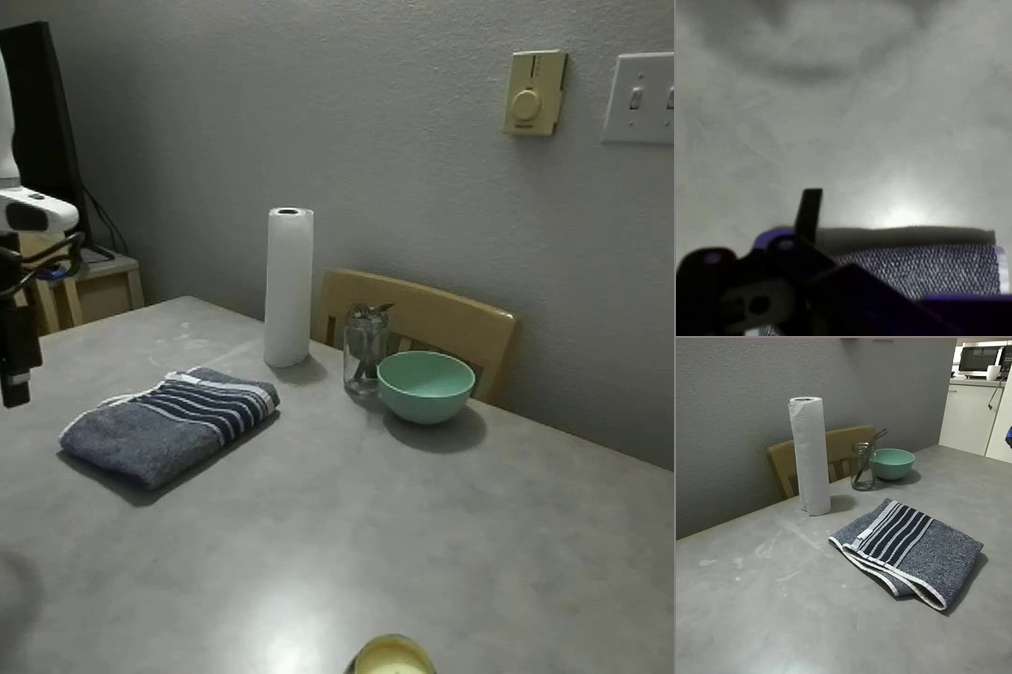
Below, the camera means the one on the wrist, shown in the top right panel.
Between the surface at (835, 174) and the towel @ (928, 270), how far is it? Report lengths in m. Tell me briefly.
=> It comes to 0.107 m.
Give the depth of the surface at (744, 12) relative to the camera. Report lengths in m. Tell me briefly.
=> About 0.308 m from the camera.
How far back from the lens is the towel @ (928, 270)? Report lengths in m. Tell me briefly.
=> Looks like 0.333 m.
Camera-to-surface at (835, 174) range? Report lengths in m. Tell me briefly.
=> 0.337 m or so.
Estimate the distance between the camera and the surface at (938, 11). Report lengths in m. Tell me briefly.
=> 0.303 m.
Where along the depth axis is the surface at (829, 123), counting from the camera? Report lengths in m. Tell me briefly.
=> Its depth is about 0.327 m.
